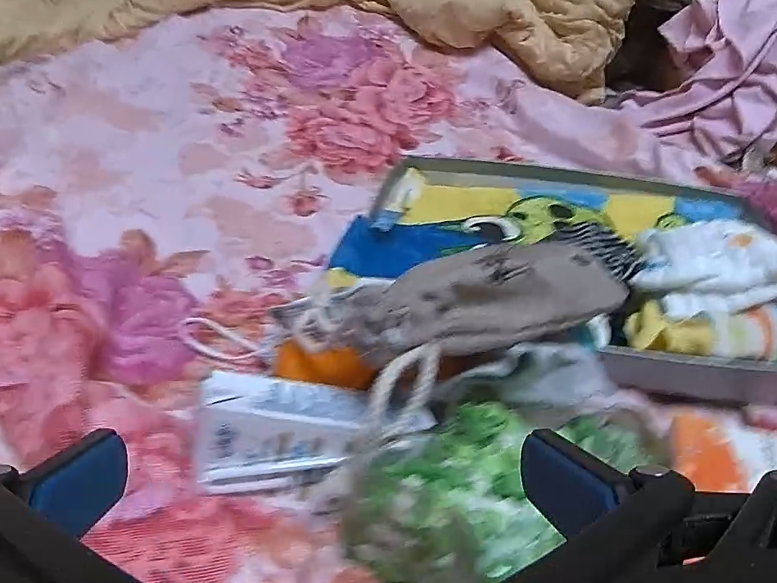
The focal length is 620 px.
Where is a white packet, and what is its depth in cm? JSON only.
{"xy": [268, 436], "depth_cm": 26.3}
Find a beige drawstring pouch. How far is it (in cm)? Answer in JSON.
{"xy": [489, 296], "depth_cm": 27.2}
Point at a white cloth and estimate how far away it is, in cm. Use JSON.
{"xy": [718, 264], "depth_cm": 35.9}
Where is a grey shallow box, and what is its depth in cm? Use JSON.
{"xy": [718, 378], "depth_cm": 31.9}
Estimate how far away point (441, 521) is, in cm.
22.0
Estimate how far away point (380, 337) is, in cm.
26.0
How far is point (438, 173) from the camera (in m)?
0.571
